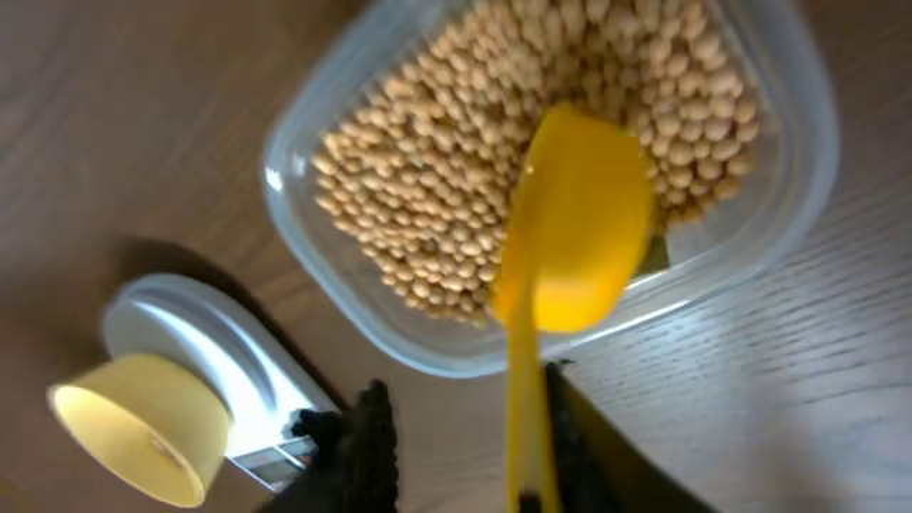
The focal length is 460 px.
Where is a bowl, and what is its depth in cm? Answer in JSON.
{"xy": [143, 419], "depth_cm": 27.5}
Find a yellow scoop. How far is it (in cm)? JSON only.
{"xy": [579, 214], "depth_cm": 11.7}
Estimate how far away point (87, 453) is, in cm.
59.6
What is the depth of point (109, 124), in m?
0.281
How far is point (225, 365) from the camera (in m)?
0.300
